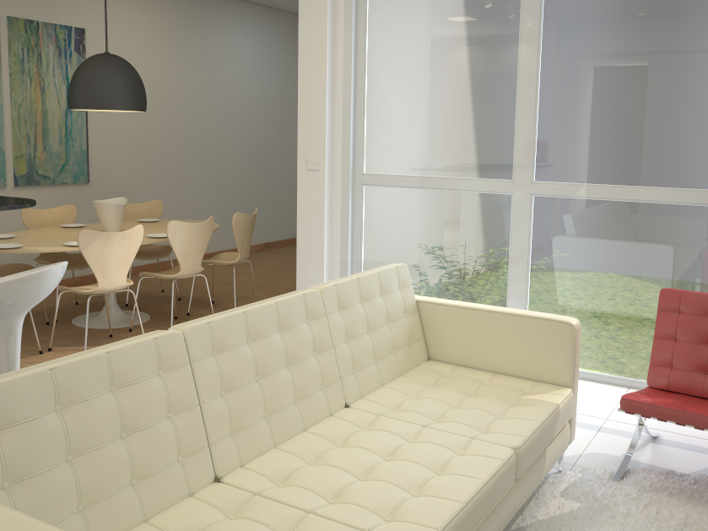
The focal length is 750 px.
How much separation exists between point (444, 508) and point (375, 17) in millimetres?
3954

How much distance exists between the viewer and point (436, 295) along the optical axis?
17.6 ft

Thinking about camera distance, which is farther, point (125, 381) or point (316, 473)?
point (316, 473)

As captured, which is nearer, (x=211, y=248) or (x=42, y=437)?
(x=42, y=437)

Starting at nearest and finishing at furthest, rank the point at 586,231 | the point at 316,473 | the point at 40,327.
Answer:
1. the point at 316,473
2. the point at 586,231
3. the point at 40,327

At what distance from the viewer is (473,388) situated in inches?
132

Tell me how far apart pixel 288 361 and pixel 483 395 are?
3.12ft

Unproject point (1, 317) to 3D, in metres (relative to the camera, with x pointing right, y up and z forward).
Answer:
(-1.38, -0.20, 2.97)

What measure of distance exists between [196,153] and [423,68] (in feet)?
14.1

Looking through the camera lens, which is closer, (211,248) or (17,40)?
(17,40)

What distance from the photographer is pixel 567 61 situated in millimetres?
4658

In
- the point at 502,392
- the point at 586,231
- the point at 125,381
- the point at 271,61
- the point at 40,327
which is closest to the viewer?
the point at 125,381

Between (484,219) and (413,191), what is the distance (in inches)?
22.5

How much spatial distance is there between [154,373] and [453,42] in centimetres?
355

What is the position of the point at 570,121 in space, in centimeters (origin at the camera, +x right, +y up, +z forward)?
(138, 91, 470)

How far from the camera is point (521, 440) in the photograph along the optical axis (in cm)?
278

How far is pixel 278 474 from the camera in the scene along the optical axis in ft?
8.13

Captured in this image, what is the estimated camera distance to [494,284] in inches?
202

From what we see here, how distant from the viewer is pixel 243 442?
100 inches

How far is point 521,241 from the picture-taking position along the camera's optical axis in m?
4.97

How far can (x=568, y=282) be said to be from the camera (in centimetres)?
486

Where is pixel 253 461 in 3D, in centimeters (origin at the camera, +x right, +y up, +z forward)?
(-34, -66, 255)

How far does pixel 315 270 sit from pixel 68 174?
309 cm
